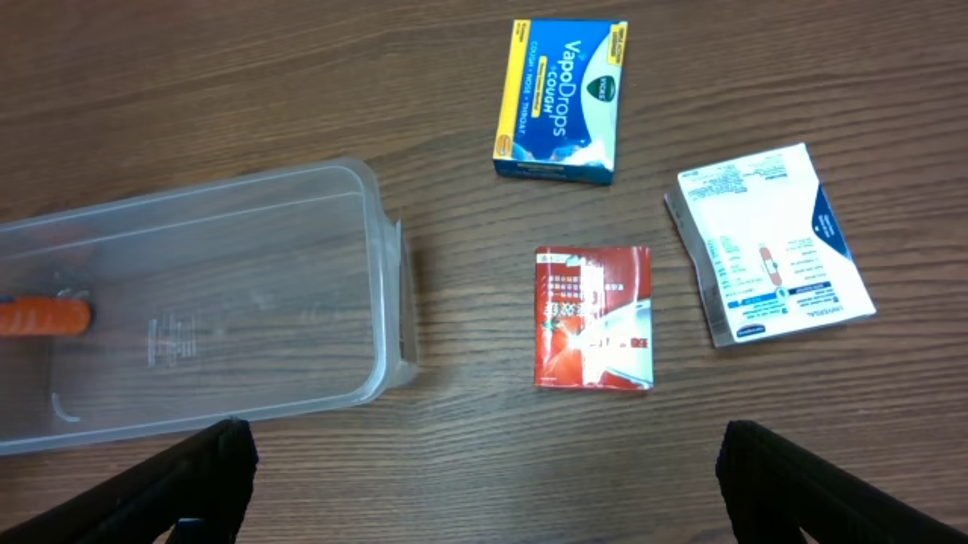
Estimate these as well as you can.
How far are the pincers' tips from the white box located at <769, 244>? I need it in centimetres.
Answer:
25.8 cm
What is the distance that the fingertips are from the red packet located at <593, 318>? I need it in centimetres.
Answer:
21.3 cm
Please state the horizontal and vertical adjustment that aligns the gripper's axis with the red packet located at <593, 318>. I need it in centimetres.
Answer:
right: 6.8 cm; down: 7.8 cm
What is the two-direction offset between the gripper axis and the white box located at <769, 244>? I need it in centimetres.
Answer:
right: 16.7 cm; down: 3.3 cm
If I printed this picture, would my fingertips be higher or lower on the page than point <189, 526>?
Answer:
higher
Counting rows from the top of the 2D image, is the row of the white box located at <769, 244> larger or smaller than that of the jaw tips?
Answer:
smaller
